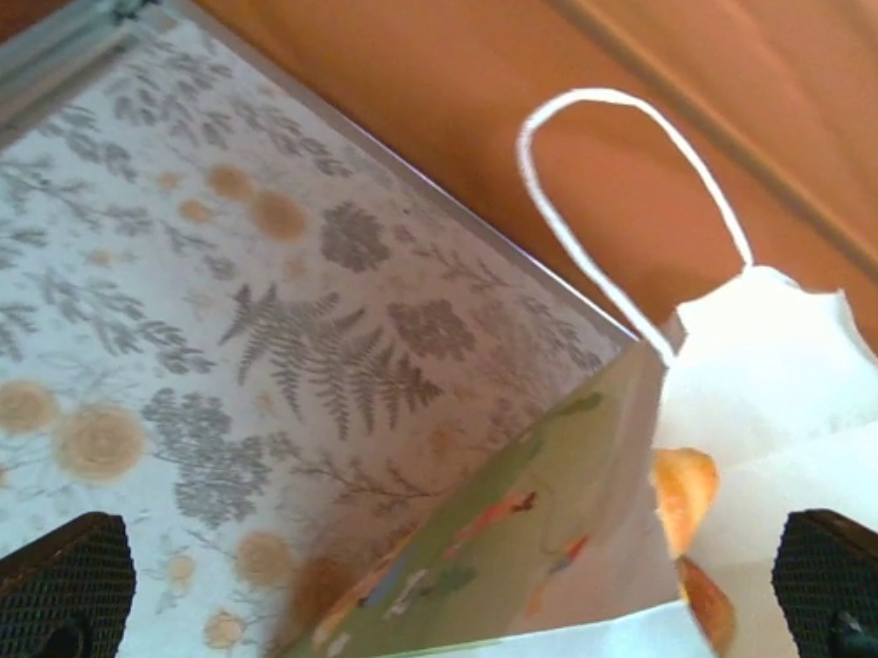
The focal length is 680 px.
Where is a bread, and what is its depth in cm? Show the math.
Position in the image: (687, 481)
Edge pixels: (684, 448), (684, 550)
Span in pixels = 550 − 448 = 102 px
Actual span ≈ 4.3 cm
Depth = focal length × actual span ÷ span in pixels = 680 × 4.3 ÷ 102 = 28.7 cm
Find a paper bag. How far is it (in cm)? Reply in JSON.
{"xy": [528, 611], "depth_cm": 19.6}
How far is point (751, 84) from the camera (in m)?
0.473
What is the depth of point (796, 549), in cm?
9.1
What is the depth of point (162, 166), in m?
0.450
